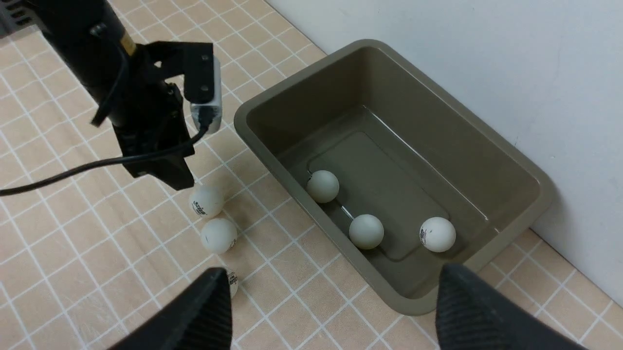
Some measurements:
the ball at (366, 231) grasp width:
3.9 centimetres
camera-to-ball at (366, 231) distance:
49.1 centimetres
